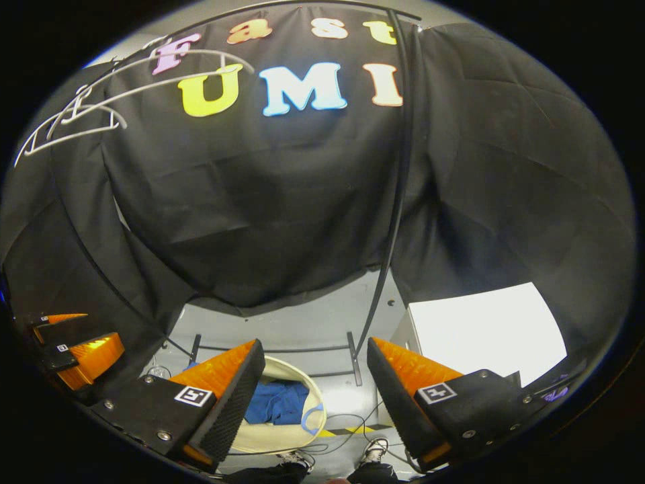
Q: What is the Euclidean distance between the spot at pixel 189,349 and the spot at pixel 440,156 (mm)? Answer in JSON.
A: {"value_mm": 1930}
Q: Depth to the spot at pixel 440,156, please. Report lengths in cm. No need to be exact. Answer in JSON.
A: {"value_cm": 85}
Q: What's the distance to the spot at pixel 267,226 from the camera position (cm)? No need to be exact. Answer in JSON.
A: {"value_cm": 105}
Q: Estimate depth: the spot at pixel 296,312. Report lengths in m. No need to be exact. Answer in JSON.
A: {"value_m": 1.27}
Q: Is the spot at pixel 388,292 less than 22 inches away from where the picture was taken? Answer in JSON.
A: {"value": false}
